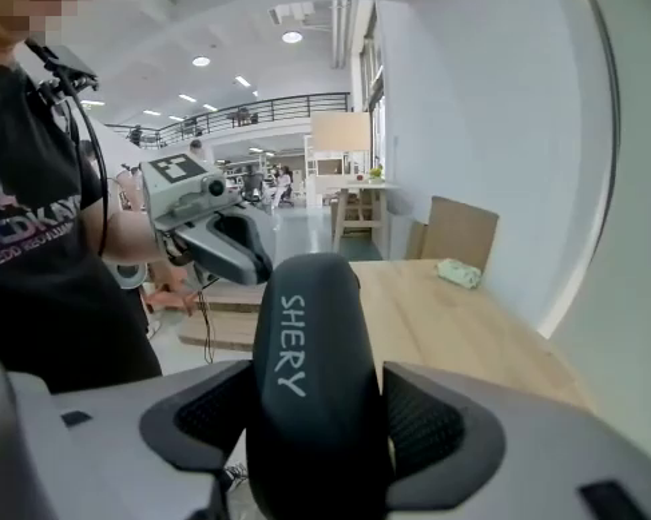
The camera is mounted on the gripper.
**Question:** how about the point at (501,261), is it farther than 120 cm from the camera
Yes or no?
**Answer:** no

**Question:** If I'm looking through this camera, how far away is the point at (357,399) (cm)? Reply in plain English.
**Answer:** About 8.8 cm.

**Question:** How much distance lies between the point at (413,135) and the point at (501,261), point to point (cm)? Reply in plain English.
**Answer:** My estimate is 127.1 cm.

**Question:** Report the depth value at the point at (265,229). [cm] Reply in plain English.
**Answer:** Looks like 20.2 cm.

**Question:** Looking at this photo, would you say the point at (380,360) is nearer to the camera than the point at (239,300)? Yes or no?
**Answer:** yes

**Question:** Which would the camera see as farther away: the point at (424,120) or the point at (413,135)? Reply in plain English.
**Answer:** The point at (413,135) is more distant.

